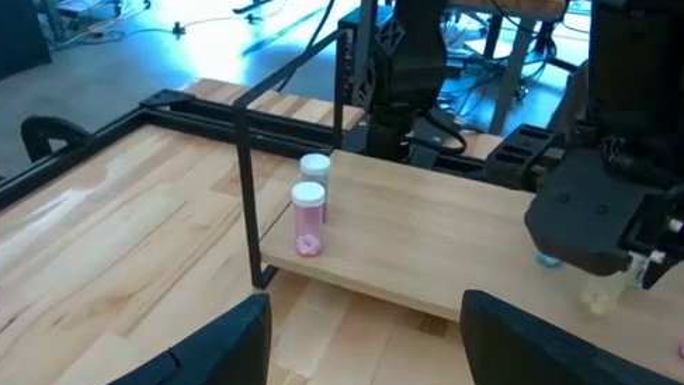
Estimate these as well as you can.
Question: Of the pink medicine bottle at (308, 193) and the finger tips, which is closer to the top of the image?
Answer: The pink medicine bottle at (308, 193)

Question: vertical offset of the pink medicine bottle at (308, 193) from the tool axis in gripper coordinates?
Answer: 3.7 centimetres down

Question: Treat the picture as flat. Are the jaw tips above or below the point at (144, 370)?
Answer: Above

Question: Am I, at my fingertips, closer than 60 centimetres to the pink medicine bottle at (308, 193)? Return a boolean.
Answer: True

